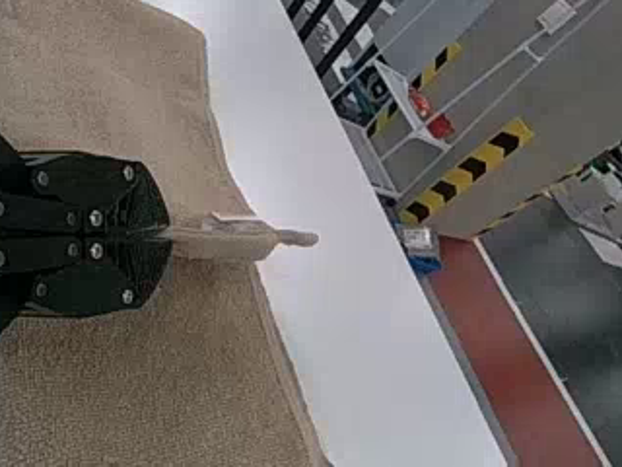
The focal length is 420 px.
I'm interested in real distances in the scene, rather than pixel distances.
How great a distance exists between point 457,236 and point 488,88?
3.268 ft

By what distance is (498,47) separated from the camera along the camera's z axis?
2079 millimetres

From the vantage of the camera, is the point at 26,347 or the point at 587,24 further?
the point at 587,24

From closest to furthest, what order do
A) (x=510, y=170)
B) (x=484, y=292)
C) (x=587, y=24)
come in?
(x=587, y=24) < (x=510, y=170) < (x=484, y=292)

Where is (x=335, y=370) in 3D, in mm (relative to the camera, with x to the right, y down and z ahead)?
(18, 104, 321)

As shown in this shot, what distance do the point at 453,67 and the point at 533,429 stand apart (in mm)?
1899

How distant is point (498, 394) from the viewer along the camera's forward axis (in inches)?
80.98

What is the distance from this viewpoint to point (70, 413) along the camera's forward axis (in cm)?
19.0

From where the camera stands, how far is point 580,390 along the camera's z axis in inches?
105.26

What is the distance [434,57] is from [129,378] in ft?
8.22

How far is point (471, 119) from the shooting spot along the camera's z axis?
211.3 cm

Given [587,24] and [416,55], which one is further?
[416,55]

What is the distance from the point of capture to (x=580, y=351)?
10.076ft

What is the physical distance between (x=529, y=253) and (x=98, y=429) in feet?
13.29

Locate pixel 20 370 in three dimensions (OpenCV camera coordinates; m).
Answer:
(-0.129, 0.061, 0.186)

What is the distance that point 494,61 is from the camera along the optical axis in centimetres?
209.5

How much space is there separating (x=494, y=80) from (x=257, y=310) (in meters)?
2.13

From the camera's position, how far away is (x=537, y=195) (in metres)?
2.59

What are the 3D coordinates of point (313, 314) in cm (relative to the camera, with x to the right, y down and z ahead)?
(0.2, 6.5, 34.2)

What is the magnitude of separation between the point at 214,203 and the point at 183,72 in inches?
5.66

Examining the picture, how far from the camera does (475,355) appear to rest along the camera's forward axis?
83.76 inches

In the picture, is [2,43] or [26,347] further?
[2,43]

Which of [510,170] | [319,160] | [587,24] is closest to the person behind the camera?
[319,160]
